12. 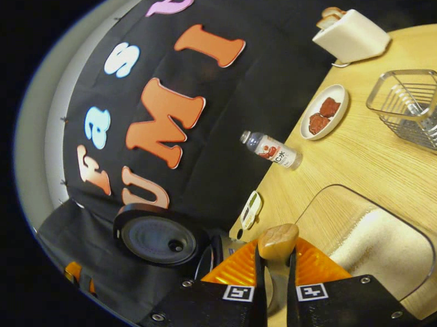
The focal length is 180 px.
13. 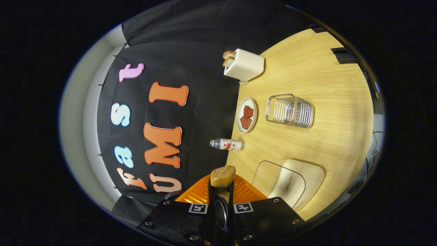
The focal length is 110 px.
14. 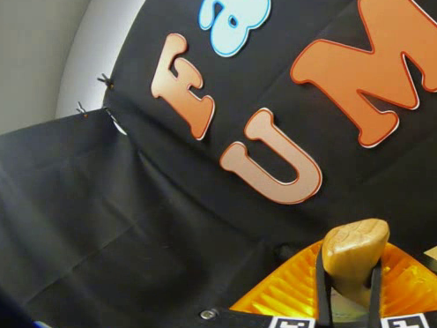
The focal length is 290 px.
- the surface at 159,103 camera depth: 1.039 meters.
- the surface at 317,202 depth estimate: 0.773 meters.
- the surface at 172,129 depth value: 1.066 meters.
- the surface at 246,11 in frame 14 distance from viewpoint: 0.639 meters.
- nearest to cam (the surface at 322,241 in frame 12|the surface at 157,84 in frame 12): The surface at 322,241 in frame 12.
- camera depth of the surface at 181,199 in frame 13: 0.075 meters.
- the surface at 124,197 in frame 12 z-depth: 0.927 meters.
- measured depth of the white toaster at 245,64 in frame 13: 0.400 meters.
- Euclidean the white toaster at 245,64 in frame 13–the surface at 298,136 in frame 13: 0.380 meters.
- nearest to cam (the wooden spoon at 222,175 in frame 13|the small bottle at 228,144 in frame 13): The wooden spoon.
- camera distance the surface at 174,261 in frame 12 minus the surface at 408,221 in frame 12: 0.379 meters.
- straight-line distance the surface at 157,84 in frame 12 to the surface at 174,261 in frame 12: 0.744 meters.
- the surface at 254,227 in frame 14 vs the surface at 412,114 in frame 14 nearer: The surface at 412,114 in frame 14.
